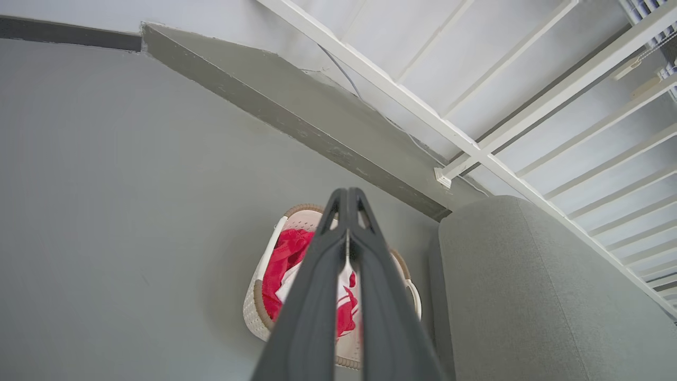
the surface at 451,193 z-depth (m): 0.966
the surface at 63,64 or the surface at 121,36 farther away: surface at 121,36
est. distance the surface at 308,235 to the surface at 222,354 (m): 0.233
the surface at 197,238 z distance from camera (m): 0.462
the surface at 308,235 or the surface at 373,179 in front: surface at 308,235
